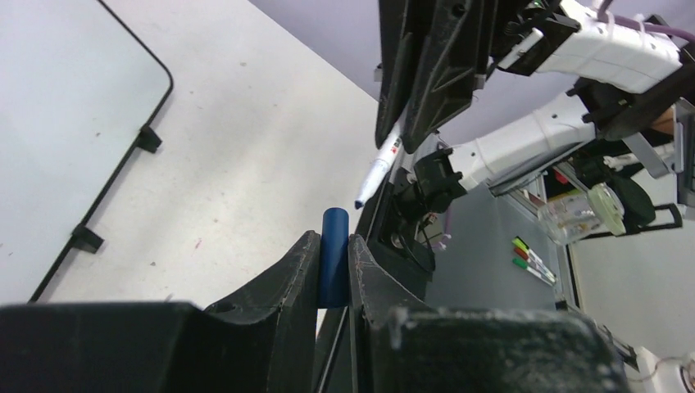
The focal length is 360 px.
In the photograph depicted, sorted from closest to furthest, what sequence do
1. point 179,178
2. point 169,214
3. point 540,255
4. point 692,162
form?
point 169,214
point 179,178
point 692,162
point 540,255

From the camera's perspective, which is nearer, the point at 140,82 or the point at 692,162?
the point at 140,82

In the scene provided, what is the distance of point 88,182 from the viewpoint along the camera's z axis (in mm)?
373

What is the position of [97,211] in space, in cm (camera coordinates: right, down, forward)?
(-28.2, 1.2, 39.9)

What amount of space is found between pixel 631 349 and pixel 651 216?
3.479ft

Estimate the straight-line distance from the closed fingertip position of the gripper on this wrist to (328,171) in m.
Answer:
0.483

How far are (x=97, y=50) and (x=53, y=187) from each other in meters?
0.175

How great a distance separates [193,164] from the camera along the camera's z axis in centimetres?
49.2

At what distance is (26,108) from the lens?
337 mm

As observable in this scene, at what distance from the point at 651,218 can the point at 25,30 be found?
83.66 inches

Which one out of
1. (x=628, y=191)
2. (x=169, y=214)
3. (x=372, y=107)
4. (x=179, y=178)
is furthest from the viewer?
(x=628, y=191)

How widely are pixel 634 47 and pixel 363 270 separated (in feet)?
1.415

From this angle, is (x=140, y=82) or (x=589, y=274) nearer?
(x=140, y=82)

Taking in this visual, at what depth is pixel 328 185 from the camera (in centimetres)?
61.1

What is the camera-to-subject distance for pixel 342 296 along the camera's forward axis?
124mm

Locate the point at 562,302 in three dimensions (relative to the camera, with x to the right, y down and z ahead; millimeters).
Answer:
(502, 235, 813)

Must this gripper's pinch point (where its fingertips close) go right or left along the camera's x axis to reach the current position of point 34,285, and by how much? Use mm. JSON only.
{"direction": "left", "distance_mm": 275}

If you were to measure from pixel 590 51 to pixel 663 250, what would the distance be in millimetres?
2378

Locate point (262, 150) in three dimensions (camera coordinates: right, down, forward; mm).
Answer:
(-133, -81, 570)

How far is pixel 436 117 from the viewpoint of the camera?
220mm

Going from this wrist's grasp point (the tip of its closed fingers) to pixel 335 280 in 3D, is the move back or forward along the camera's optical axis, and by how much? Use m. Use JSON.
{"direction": "back", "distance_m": 0.023}

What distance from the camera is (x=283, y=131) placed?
24.24 inches

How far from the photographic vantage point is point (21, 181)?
322 mm

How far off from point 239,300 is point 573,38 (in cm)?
38.6

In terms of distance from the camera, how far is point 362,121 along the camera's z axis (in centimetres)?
75.0

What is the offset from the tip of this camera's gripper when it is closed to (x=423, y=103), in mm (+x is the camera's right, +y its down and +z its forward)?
(47, -70, 42)

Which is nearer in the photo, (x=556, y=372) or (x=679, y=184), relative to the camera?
(x=556, y=372)
